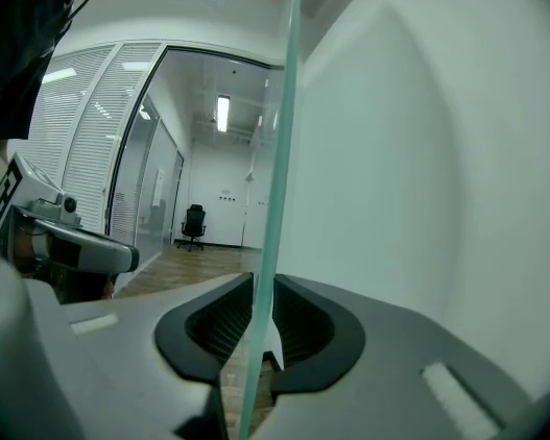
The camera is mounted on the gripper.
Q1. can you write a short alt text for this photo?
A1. a wrist or gripper camera's view along the edge of a glass panel, with a room and wood-look floor beyond.

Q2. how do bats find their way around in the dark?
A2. most bats make high-pitched sounds and listen for the echoes.

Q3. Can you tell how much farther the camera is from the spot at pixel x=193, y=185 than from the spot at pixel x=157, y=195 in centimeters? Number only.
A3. 146

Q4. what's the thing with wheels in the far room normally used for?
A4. sitting on

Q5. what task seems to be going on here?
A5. opening or closing a glass door

